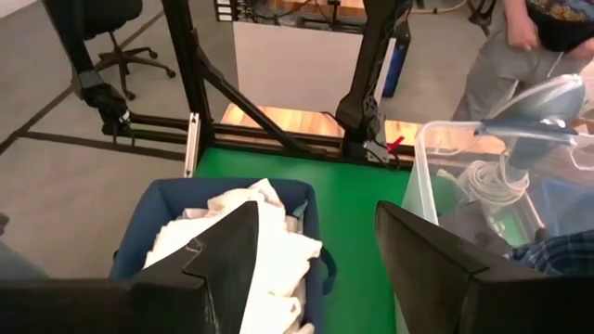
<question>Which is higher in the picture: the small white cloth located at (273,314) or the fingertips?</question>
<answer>the fingertips</answer>
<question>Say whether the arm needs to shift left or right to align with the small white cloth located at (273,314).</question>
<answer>left</answer>
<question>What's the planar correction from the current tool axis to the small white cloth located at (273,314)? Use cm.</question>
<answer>4.0cm to the left and 26.5cm down</answer>
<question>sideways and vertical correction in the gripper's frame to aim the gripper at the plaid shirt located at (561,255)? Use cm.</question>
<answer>28.7cm to the right and 15.5cm down</answer>
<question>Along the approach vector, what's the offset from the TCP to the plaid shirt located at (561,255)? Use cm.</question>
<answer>about 18.1cm</answer>
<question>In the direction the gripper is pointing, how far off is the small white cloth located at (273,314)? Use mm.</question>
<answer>about 205mm</answer>
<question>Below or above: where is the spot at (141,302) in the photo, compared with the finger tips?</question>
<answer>below</answer>
